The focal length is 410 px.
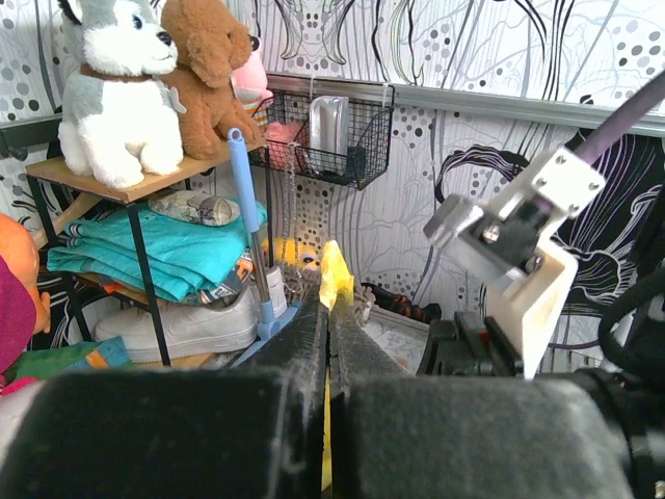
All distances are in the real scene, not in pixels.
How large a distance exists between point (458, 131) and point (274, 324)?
1.570 ft

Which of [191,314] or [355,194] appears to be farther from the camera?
[355,194]

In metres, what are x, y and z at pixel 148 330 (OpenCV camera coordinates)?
(-0.316, 0.127, 0.691)

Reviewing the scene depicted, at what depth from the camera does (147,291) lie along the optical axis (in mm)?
548

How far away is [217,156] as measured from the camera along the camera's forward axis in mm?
603

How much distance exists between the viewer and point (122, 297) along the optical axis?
58.3 cm

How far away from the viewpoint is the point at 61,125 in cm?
50.6

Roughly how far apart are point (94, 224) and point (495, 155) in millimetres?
670

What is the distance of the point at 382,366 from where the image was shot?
0.081 m

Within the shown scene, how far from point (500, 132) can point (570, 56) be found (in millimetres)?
145

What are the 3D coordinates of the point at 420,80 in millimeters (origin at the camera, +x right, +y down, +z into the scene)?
(158, -314, 721)

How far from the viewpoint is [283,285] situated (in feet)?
2.533

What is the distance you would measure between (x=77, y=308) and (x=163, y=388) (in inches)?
30.76

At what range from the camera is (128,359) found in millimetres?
658

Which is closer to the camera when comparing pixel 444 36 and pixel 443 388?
pixel 443 388

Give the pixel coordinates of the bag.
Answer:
(335, 276)

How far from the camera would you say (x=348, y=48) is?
75.8 centimetres

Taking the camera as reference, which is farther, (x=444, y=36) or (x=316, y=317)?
(x=444, y=36)
